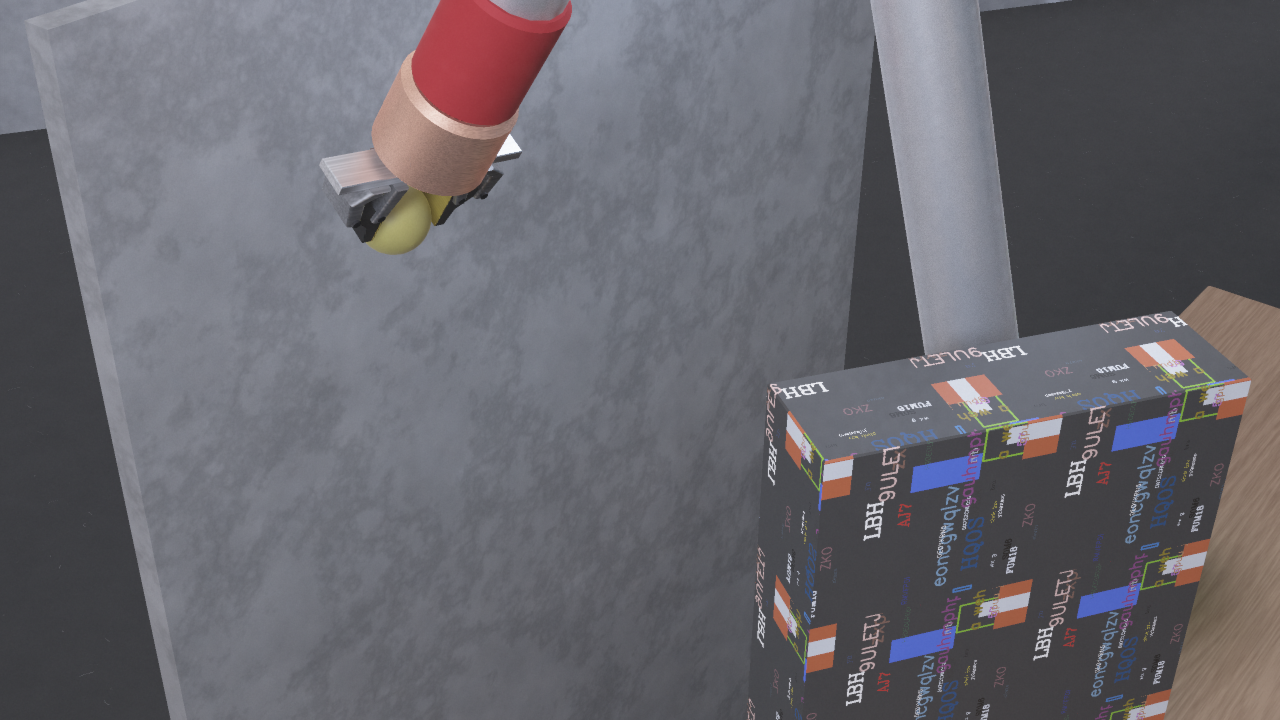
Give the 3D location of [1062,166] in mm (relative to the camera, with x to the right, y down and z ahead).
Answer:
(890, -408, 3379)

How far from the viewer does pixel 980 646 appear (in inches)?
28.18

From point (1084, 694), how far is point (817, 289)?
33.02 inches

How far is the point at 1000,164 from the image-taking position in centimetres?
338.5

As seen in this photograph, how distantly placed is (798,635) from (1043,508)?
0.385ft

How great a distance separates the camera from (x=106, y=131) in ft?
2.77

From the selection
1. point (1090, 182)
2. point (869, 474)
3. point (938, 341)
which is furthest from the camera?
point (1090, 182)

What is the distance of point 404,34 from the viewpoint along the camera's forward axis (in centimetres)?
99.4

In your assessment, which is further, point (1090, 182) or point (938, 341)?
point (1090, 182)

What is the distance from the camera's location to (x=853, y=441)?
0.64 metres

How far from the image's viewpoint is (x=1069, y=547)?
2.296 feet

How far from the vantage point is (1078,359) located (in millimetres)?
691

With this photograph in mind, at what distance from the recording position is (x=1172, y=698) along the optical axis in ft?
3.12

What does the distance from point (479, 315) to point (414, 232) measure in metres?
0.32

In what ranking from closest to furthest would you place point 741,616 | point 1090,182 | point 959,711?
point 959,711, point 741,616, point 1090,182

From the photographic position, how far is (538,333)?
1218mm

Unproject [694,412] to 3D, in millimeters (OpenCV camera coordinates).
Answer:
(49, 48, 1455)

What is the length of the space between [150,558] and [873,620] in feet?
1.64

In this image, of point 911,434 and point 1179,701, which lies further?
point 1179,701

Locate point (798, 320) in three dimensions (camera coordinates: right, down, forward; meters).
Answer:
(0.154, -0.038, 1.556)

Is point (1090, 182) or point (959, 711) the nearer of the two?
point (959, 711)

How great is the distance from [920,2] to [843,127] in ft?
2.63

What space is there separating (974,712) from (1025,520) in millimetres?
111
